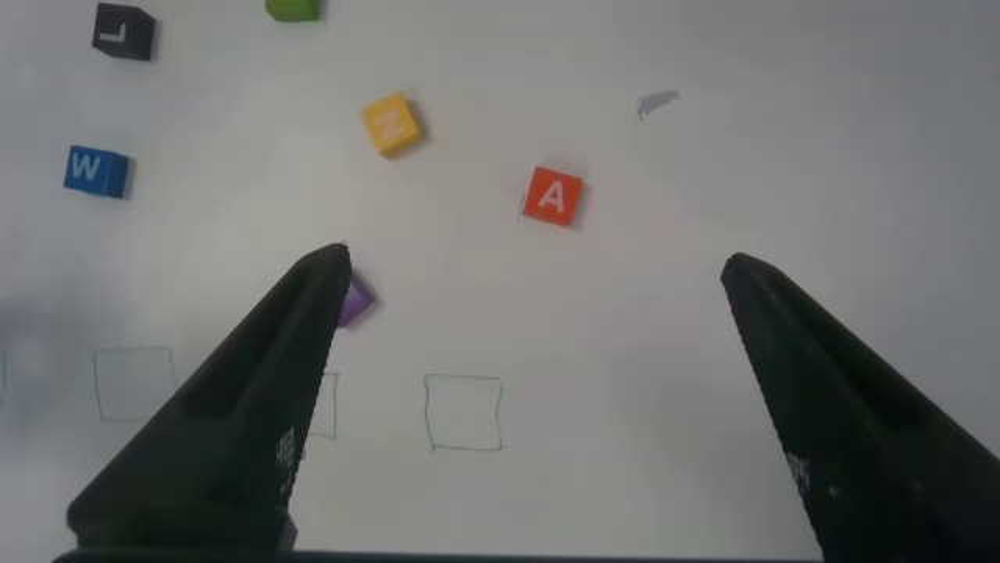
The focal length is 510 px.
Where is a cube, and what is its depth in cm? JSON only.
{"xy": [391, 122], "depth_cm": 31.8}
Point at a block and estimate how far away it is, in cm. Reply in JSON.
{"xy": [96, 166], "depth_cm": 33.3}
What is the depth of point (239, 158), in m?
0.342
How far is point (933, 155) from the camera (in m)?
0.311
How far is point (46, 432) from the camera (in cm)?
35.1
